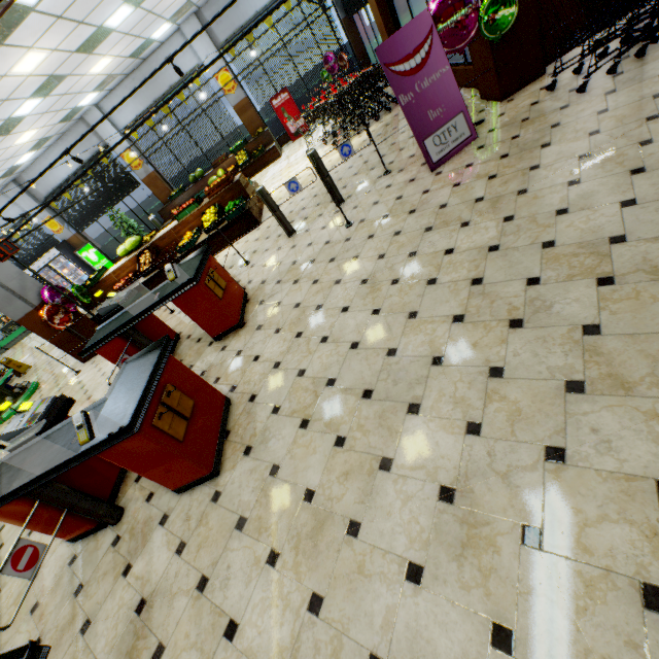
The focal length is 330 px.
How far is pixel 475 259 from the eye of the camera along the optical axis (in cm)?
313

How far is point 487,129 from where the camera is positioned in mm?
4855

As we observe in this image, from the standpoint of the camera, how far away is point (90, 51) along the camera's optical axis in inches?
340

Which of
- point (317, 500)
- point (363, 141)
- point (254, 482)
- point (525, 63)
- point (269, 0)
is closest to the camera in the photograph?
point (317, 500)

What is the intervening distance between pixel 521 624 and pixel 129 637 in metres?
2.67

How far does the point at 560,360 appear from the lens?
82.3 inches

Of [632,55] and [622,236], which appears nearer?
[622,236]

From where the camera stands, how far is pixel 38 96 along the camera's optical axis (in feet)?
28.9

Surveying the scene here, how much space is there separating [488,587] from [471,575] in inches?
3.4

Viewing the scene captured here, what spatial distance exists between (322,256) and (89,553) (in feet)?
14.3

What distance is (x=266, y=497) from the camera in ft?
8.48

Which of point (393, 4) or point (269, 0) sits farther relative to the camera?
point (269, 0)

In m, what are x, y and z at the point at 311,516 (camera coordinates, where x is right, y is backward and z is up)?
(-0.12, -2.28, -1.29)

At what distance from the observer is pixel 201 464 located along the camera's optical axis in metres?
2.87

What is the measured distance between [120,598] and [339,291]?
137 inches

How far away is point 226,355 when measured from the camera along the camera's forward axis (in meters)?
4.48

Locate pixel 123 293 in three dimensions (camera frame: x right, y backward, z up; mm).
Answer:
(-3258, -5199, 561)

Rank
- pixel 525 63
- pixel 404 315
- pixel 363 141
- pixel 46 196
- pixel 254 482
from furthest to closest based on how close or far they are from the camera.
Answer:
pixel 46 196 > pixel 363 141 > pixel 525 63 > pixel 404 315 > pixel 254 482

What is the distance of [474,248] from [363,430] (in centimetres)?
208

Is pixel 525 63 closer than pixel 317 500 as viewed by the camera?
No

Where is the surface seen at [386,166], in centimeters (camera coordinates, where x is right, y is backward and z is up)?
(105, -605, 300)

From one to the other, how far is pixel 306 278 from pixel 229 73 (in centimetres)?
1241

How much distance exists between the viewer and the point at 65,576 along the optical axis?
3.22 meters
